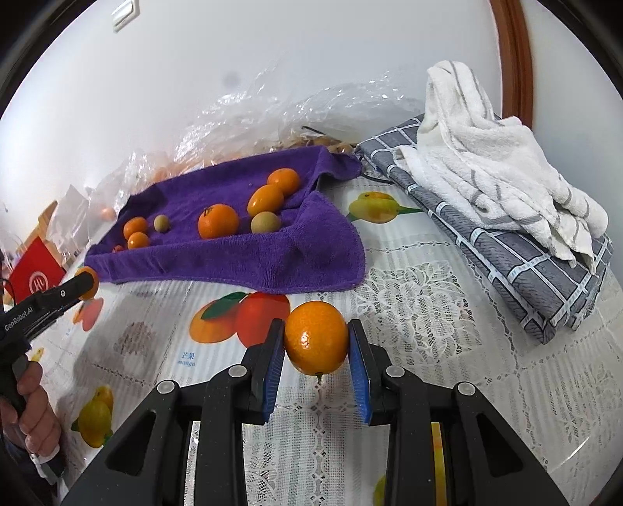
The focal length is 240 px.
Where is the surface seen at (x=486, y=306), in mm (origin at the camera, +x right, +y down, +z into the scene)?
(117, 28, 133)

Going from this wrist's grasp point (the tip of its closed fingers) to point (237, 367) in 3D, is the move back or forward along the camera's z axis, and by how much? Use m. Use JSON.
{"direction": "back", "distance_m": 0.052}

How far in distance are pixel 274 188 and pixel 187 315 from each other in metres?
0.152

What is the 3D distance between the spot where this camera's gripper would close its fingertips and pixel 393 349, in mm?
46

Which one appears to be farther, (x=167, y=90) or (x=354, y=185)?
(x=167, y=90)

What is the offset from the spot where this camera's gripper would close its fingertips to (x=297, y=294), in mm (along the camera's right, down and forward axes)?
(-15, -16, 43)

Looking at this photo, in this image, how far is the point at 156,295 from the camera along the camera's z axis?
19.8cm

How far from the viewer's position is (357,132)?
337 mm

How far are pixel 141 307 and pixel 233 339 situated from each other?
122 mm

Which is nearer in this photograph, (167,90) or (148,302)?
(148,302)

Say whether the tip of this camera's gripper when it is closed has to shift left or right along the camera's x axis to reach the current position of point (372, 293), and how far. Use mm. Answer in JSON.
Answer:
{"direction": "right", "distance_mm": 38}

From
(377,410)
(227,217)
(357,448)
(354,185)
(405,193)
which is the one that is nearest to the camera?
(377,410)

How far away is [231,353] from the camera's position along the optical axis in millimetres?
146

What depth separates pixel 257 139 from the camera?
0.333 metres

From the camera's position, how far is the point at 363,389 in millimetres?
72

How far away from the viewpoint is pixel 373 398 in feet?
0.217

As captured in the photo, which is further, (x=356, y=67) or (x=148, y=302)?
(x=356, y=67)

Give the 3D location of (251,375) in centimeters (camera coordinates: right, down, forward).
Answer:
(-2.2, 3.8, 7.4)

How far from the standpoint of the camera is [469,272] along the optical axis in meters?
0.157

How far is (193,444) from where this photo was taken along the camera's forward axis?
3.86 inches

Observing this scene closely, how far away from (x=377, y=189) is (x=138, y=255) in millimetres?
275

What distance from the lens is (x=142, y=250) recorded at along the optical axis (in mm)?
195

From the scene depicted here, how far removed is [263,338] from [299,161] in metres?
0.251

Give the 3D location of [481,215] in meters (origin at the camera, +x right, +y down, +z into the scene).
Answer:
(0.131, -0.039, 0.155)

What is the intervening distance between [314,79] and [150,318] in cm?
40.8

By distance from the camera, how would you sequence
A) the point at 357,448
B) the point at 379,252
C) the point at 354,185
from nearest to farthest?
the point at 357,448
the point at 379,252
the point at 354,185

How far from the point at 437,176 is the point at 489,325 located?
13.6cm
